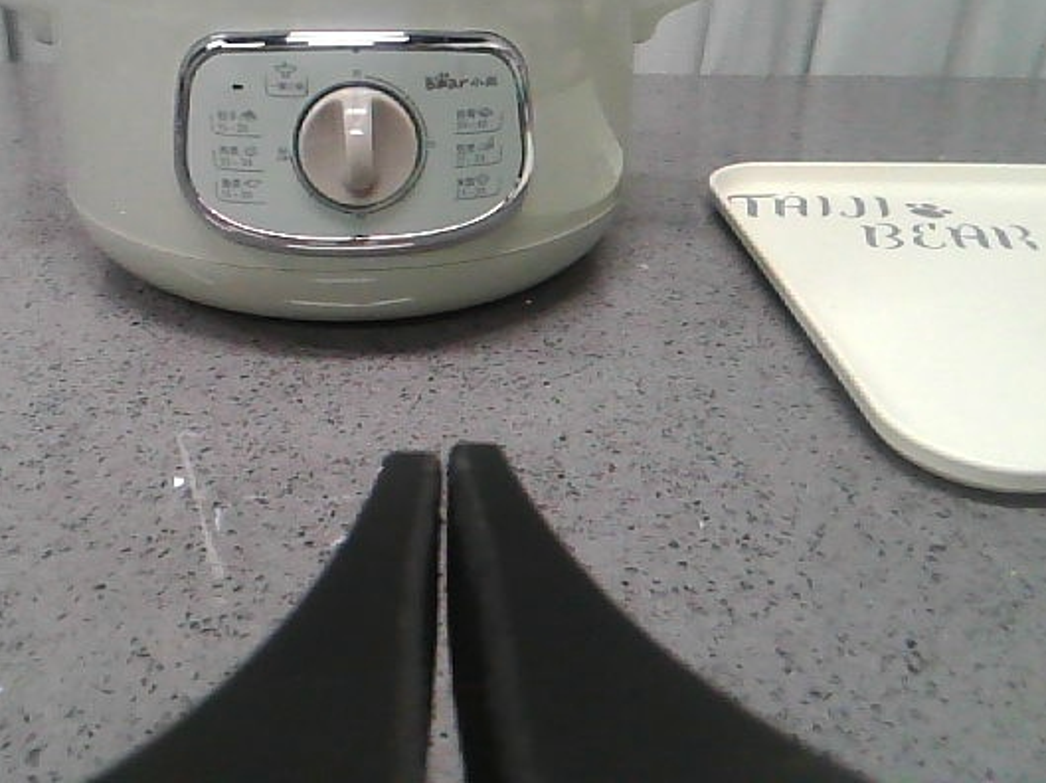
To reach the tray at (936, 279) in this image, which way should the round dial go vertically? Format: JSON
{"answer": "down"}

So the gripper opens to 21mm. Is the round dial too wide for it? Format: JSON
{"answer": true}

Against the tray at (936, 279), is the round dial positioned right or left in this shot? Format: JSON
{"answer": "left"}

